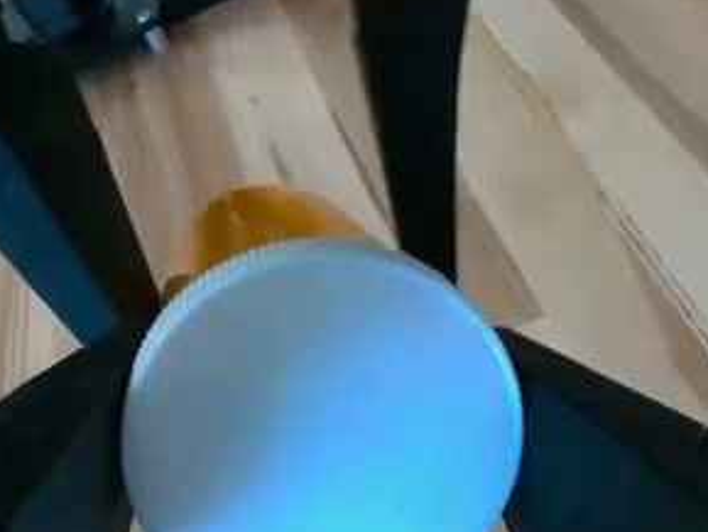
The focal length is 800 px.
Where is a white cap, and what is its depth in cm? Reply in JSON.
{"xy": [327, 425], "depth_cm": 8.4}
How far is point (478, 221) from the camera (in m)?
0.35
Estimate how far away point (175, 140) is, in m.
0.46
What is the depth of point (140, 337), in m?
0.10
